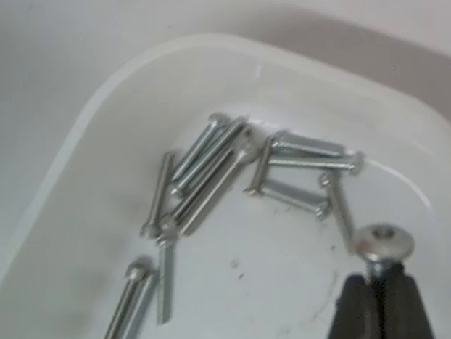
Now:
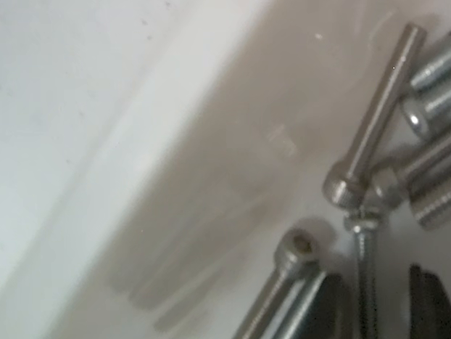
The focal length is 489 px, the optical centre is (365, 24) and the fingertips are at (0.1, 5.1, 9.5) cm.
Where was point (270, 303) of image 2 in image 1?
[126, 301]
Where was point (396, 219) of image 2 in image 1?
[176, 239]
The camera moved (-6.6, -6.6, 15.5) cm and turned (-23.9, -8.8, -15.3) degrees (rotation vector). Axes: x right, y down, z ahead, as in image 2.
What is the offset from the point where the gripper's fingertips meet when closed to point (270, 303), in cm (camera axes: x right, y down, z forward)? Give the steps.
Same point in image 1: (126, 301)
Lens distortion: small
Corrected for the turn = (126, 301) rotated by (23.9, 8.8, 15.3) degrees = (203, 16)
Parallax in y = 16 - 303 = -287 px
Pixels from centre = 16 - 24 = -8 px
Depth = (focal length × move down - pixels from centre × move ahead) / parallax = (489 × (-6.6) - (-8) × 15.5) / (-287) = (-3227.4 - (-124)) / (-287) = -3103.4 / (-287) = 10.8 cm
Right of the camera ≈ -2.1 cm
Down from the camera ≈ 5.8 cm
From the fingertips = (right, down, depth) - fingertips = (-2.1, 5.8, 10.8) - (0.1, 5.1, 9.5) = (-2.2, 0.7, 1.3) cm
Would the fingertips close on that exact spot? maybe
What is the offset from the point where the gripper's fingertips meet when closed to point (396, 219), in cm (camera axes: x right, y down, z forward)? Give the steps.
Same point in image 1: (176, 239)
Lens distortion: small
Corrected for the turn = (176, 239) rotated by (23.9, 8.8, 15.3) degrees = (249, -21)
Parallax in y = -21 - 219 = -240 px
Pixels from centre = -21 - 24 = -45 px
Depth = (focal length × move down - pixels from centre × move ahead) / parallax = (489 × (-6.6) - (-45) × 15.5) / (-240) = (-3227.4 - (-697.5)) / (-240) = -2529.9 / (-240) = 10.5 cm
Right of the camera ≈ 0.7 cm
Down from the camera ≈ 3.9 cm
From the fingertips = (right, down, depth) - fingertips = (0.7, 3.9, 10.5) - (0.1, 5.1, 9.5) = (0.6, -1.2, 1.0) cm
Would the fingertips close on that exact spot? maybe
